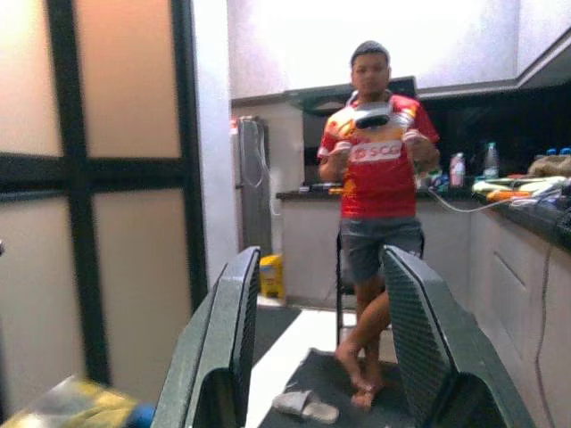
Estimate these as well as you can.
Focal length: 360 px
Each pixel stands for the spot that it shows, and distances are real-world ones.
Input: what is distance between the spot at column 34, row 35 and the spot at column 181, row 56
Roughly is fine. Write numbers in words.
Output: Thirty-seven centimetres
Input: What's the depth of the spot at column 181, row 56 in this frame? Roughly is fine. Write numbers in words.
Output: One hundred one centimetres
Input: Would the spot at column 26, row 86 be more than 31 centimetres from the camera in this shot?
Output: Yes
